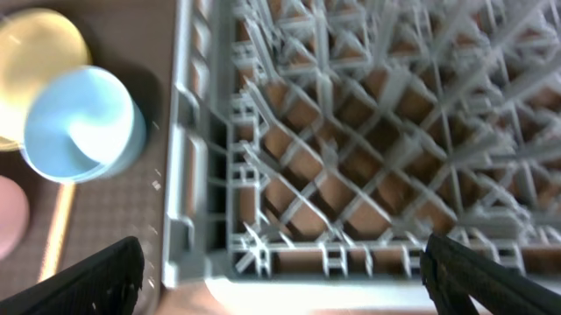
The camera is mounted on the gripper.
- Can you confirm the blue bowl at (84, 131) lies to the right of the end effector? Write 1 for yes and 0 for no.
= 0
